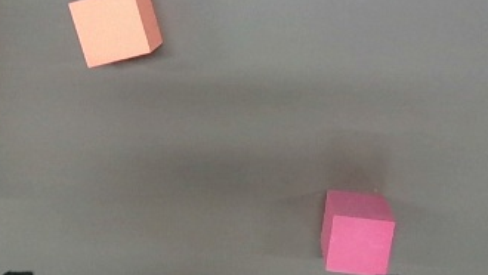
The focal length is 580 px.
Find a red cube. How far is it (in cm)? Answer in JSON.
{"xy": [360, 235], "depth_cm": 53.6}
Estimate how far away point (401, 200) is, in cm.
59.2
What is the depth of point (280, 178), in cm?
59.2
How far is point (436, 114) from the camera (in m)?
0.57
